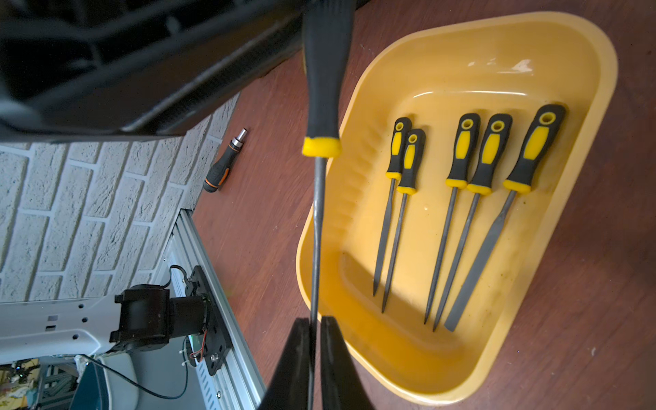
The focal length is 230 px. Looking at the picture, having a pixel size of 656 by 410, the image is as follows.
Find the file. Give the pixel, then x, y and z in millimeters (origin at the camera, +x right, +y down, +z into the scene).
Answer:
[325, 89], at (2, -30, 66)

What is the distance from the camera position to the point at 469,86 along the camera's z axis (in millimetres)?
208

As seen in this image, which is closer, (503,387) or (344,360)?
(344,360)

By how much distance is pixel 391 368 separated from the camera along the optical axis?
16.6cm

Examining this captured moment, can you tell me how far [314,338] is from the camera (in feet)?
0.28

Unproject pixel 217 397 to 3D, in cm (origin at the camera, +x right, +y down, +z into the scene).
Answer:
(-16.2, 29.6, 37.3)

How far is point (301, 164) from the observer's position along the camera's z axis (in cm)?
35.5

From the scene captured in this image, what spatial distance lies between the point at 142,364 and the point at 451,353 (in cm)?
76.6

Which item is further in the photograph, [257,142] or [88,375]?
[88,375]

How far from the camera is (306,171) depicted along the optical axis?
0.34 metres

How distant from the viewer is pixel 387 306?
22.6 cm

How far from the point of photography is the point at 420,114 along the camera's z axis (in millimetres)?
237

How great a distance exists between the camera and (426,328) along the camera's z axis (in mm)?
201

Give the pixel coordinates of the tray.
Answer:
(444, 377)

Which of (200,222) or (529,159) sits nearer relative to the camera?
(529,159)

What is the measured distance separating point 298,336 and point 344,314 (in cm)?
14.5

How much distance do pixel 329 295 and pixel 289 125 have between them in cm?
27.0

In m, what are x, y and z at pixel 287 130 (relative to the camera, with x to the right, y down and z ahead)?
(-0.051, -0.113, 0.394)

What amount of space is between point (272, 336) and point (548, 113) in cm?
36.9
